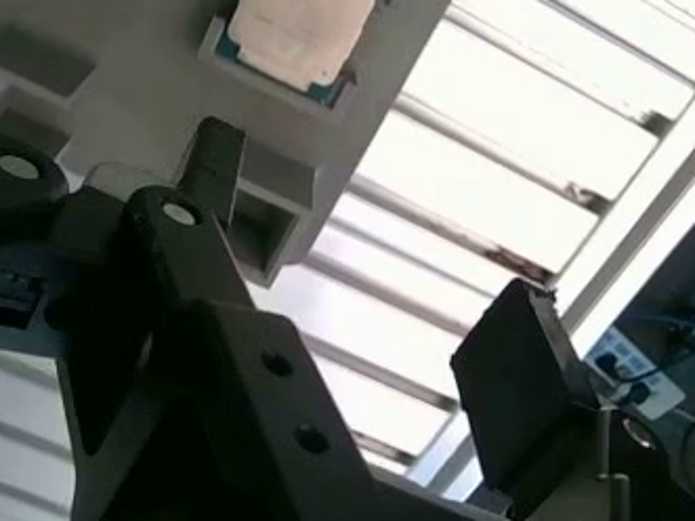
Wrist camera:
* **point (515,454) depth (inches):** 5.0
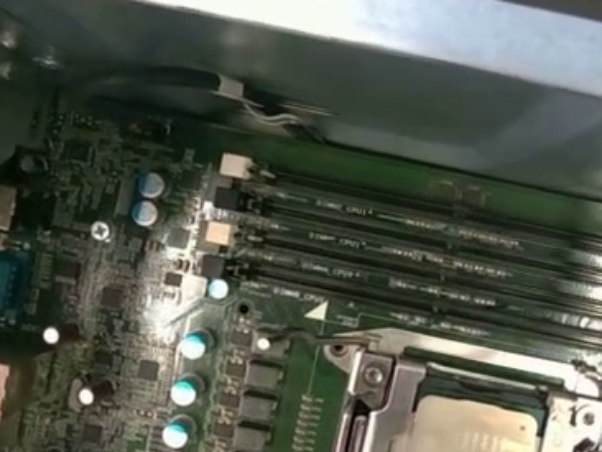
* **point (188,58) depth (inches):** 6.0
